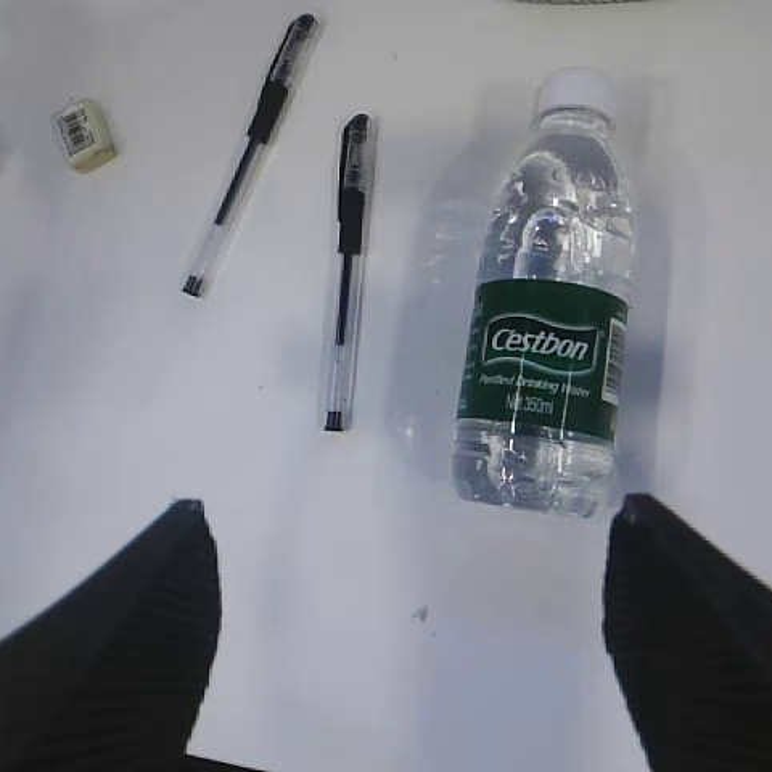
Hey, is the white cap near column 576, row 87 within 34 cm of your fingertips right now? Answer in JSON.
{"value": true}

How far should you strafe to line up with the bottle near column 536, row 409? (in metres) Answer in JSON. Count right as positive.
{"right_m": 0.048}

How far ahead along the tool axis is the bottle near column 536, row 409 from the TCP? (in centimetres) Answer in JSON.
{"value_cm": 14.3}

